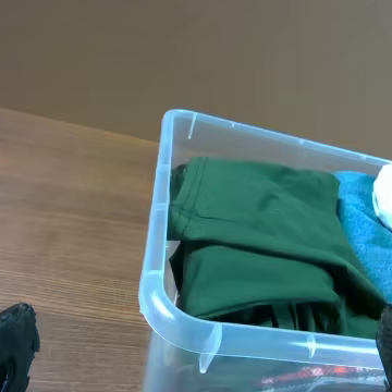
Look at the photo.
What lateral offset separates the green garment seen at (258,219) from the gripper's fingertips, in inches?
right by 1.2
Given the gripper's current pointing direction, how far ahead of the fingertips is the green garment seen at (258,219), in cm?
12.8
